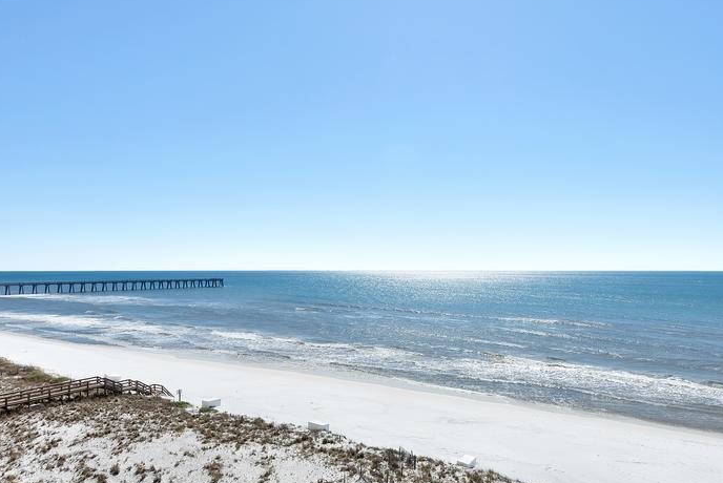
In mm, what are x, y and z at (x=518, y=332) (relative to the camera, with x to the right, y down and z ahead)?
(23609, 14116, 64264)

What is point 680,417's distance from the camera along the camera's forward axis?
95.7 ft

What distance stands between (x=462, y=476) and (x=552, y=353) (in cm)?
3472

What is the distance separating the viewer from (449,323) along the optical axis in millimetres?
74384

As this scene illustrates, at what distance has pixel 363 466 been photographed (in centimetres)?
1983

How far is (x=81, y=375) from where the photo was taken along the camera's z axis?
35934 mm

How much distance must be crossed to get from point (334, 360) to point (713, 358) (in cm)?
4146

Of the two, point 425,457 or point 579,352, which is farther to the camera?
point 579,352

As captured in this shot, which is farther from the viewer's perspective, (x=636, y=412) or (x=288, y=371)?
(x=288, y=371)

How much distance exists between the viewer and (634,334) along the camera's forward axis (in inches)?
2411

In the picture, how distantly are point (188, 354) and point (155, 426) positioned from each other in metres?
25.9

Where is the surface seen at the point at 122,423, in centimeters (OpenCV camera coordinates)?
(-1294, 1013, 2391)

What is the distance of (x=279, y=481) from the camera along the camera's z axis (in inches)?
731

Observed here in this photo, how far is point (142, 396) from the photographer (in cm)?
2922

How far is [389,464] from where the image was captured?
20.1 meters

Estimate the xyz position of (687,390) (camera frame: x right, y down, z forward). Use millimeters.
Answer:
(27288, 12663, 34833)

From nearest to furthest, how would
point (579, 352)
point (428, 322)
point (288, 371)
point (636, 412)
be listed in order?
point (636, 412)
point (288, 371)
point (579, 352)
point (428, 322)

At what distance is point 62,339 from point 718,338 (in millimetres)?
85885

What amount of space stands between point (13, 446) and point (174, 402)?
26.7 feet

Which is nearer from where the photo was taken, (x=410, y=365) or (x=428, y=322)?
(x=410, y=365)

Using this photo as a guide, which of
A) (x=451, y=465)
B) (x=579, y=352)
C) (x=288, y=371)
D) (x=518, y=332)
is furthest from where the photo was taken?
(x=518, y=332)

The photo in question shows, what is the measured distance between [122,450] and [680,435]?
3199 centimetres

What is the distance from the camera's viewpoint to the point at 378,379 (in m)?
38.5
